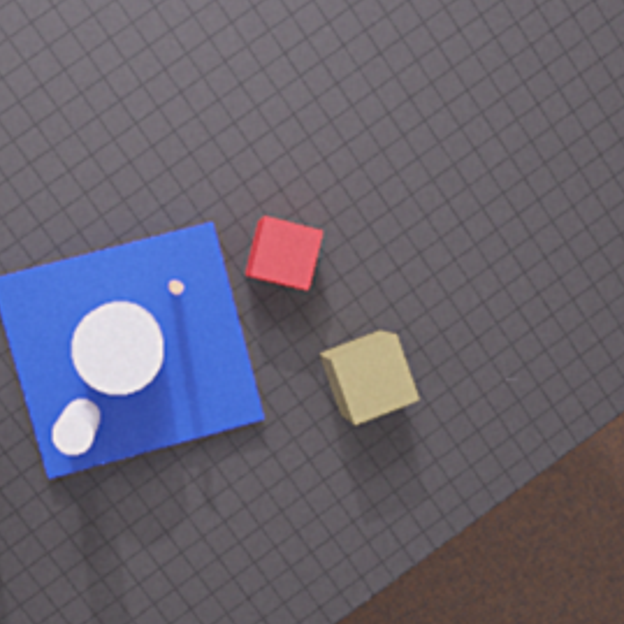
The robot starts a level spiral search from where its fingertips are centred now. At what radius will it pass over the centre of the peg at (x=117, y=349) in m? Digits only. 0.042
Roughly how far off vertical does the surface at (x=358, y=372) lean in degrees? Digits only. 90
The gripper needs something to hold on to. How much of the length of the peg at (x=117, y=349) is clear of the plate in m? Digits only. 0.043
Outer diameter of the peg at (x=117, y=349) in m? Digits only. 0.045
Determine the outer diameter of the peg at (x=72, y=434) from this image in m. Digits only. 0.019
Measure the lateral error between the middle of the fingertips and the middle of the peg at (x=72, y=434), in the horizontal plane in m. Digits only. 0.053
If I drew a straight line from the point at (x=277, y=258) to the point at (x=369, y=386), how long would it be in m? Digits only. 0.084
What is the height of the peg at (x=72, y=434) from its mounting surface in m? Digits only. 0.060
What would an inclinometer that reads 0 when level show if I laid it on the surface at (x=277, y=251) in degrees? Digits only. 0
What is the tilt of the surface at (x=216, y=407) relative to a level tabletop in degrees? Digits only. 0
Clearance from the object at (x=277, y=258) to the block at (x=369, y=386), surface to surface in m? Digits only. 0.039
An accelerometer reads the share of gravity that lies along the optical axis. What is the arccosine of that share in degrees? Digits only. 10
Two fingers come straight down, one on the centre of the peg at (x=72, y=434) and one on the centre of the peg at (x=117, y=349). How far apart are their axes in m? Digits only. 0.045
